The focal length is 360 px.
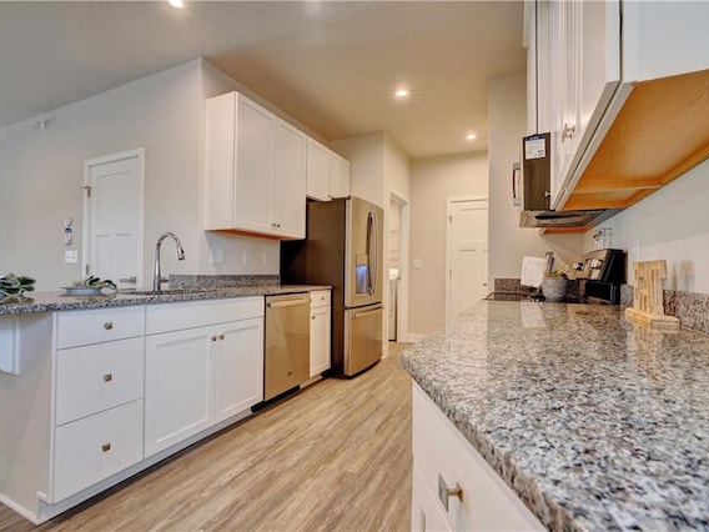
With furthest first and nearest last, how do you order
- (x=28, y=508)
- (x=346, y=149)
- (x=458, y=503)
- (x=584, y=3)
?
(x=346, y=149)
(x=28, y=508)
(x=584, y=3)
(x=458, y=503)

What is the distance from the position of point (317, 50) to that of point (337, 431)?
265 cm

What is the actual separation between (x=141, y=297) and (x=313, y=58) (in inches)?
83.4

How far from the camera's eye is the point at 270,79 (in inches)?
118

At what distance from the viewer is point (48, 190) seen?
3500mm

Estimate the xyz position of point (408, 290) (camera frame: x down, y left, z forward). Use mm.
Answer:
(342, -759, 5041)

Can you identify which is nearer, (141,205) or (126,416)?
(126,416)

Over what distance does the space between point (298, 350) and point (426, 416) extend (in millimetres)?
2295

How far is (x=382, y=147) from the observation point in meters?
4.15

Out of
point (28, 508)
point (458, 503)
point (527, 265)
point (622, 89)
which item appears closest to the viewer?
point (458, 503)

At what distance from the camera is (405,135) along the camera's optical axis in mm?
4243

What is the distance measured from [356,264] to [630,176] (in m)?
2.39

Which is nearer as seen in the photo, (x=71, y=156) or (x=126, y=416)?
(x=126, y=416)

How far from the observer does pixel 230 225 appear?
2.58 m

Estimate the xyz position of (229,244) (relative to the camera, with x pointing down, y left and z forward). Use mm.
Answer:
(-180, 1034, 2890)

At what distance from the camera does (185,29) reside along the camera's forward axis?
7.66 ft

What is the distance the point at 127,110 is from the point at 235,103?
3.84 ft

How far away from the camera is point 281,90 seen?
10.5 feet

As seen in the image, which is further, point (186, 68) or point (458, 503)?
point (186, 68)

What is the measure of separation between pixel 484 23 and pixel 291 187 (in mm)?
1877

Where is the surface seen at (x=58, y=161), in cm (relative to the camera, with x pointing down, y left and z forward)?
(-103, 294, 344)

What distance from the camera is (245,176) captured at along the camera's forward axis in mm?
2668

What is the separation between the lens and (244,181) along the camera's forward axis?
266 cm
